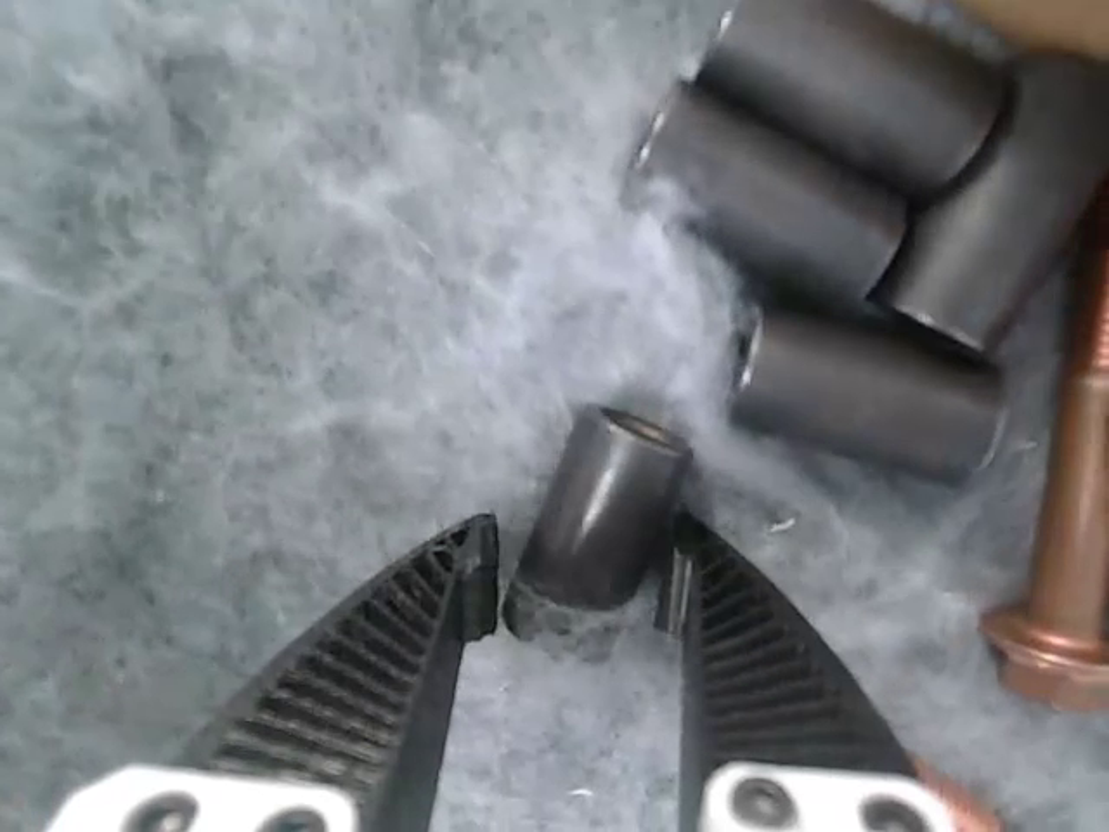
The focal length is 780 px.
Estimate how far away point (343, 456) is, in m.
0.130
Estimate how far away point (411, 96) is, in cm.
11.9
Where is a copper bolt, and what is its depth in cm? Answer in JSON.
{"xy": [1049, 637], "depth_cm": 11.5}
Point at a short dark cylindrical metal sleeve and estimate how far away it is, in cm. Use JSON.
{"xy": [856, 390], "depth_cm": 10.6}
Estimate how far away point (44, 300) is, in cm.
12.9
